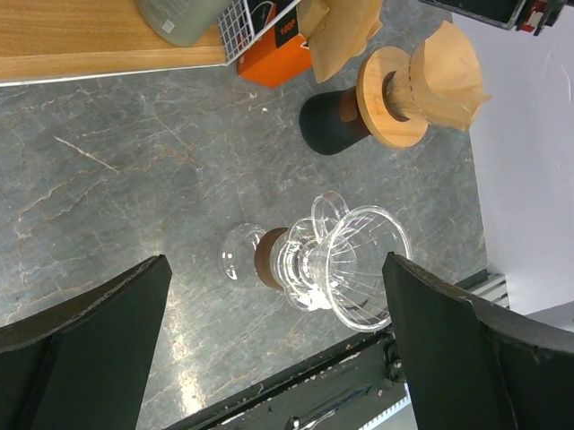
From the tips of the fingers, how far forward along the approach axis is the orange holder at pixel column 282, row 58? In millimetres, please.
344 mm.
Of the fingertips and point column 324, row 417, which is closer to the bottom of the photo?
Point column 324, row 417.
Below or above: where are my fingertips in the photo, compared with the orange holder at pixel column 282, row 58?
Below.
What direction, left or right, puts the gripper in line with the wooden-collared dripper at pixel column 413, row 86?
Right.
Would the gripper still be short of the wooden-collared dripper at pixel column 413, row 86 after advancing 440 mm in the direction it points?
No.
